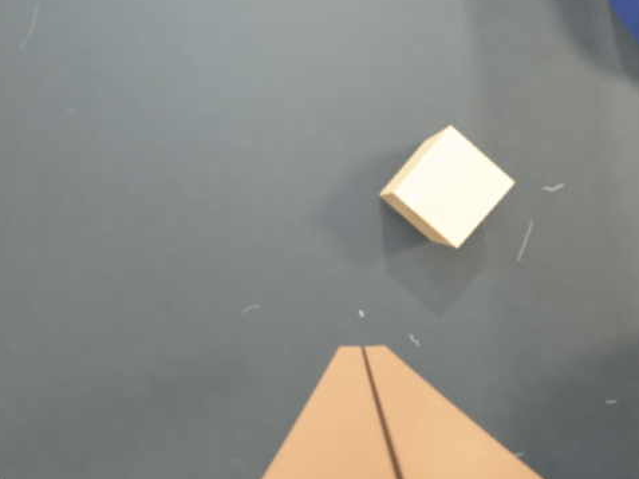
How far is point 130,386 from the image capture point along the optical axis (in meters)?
0.166

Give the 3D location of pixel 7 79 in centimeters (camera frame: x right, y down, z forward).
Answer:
(-12.5, -6.4, 15.5)

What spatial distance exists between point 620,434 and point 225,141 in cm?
21.0

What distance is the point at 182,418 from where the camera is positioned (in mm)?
167

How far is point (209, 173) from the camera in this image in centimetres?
15.9

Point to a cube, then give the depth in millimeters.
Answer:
(446, 187), 132 millimeters

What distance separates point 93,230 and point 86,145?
35 millimetres

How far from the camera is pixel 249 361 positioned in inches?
6.53

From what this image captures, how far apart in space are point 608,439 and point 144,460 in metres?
0.201

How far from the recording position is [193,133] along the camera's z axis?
0.518 ft

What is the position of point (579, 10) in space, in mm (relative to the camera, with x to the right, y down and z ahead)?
(104, -92, 156)

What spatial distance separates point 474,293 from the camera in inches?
6.50

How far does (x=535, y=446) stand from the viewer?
171mm

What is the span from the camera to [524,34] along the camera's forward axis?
15.7cm

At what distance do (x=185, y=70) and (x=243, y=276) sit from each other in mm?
86
